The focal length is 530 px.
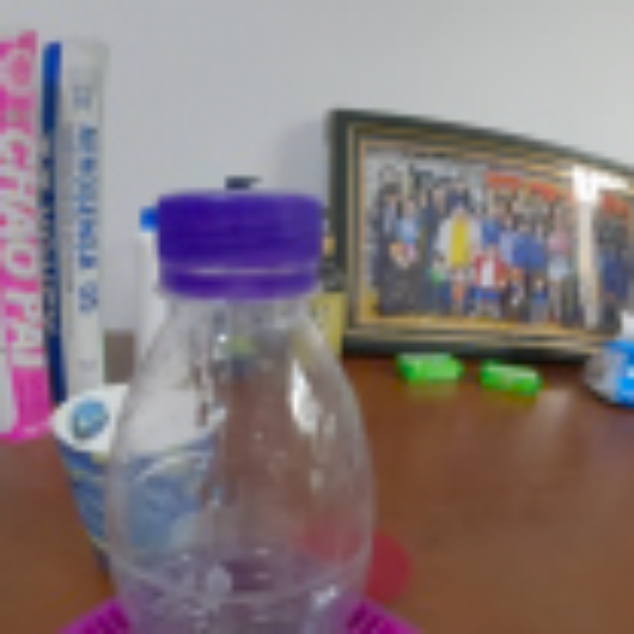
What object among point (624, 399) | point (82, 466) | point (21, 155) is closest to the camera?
point (82, 466)

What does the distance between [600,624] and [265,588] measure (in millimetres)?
310

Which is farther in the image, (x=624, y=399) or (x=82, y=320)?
(x=624, y=399)

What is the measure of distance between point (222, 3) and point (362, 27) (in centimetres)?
21.1

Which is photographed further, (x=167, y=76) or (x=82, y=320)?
(x=167, y=76)

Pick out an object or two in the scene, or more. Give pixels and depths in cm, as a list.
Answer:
- purple cap (234, 246): 8.6 cm
- table (594, 533): 37.0 cm

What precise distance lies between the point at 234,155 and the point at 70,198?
0.333m

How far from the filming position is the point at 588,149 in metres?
0.805

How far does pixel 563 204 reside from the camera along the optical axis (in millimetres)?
777

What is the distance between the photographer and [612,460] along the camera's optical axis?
1.633 feet

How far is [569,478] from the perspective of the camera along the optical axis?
0.456 metres

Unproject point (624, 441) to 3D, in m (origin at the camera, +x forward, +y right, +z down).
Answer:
(0.541, 0.371, 0.131)

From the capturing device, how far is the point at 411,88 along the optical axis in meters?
0.757

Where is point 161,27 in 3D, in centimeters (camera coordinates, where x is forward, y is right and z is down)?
(69.2, -21.3, -44.5)

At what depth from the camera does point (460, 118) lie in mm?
776

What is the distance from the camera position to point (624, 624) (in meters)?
0.265

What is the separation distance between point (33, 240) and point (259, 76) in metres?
0.458

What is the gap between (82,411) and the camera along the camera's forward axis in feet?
0.977
